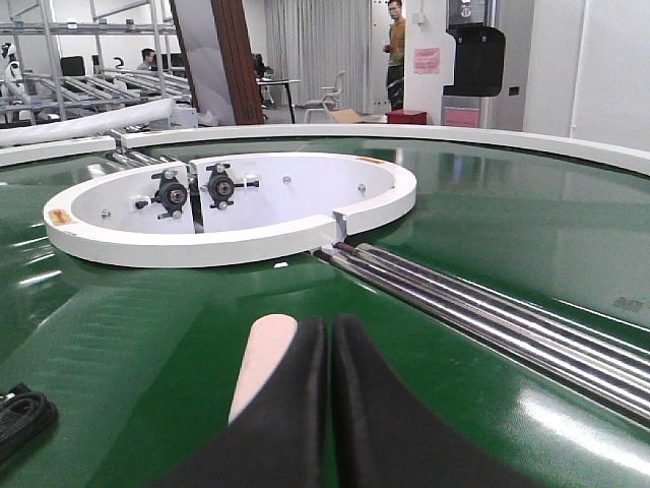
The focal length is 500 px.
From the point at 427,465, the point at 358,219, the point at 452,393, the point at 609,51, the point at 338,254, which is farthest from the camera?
the point at 609,51

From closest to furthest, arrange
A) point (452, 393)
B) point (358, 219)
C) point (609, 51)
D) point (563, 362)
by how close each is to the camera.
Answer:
point (452, 393) → point (563, 362) → point (358, 219) → point (609, 51)

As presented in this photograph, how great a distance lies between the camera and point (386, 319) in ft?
1.677

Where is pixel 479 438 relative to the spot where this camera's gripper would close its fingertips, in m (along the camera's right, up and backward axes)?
(0.106, -0.117, -0.231)

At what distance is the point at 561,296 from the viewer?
1.801ft

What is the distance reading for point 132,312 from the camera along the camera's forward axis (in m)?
0.538

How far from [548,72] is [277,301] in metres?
3.328

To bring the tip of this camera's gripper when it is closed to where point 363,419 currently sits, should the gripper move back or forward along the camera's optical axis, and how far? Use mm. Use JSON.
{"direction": "back", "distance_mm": 44}

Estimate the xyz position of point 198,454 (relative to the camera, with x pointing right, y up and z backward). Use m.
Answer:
(-0.017, -0.029, -0.065)

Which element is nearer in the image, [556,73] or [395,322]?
[395,322]

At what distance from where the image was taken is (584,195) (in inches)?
35.89

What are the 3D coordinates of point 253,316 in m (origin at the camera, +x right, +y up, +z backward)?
(-0.076, -0.093, -0.522)

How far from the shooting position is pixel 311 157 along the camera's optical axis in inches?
45.54

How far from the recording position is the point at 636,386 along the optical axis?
0.399 meters

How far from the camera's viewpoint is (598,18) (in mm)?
3021

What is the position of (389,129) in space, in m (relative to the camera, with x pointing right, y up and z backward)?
(0.203, 0.315, -1.627)

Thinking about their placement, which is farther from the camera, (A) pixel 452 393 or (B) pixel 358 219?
(B) pixel 358 219

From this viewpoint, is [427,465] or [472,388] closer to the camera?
[427,465]

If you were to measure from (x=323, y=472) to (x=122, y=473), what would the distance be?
0.436 ft

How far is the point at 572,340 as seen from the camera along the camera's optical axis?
464 mm

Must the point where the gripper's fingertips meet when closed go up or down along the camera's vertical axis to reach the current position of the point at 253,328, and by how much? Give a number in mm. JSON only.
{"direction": "down", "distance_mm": 51}

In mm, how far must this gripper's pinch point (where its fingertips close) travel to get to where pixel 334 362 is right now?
14

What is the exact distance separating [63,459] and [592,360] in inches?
16.48

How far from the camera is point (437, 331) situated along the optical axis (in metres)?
0.484

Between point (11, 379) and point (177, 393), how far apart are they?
0.151 meters

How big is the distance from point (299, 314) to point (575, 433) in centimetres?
27.1

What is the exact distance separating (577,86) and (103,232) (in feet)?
10.725
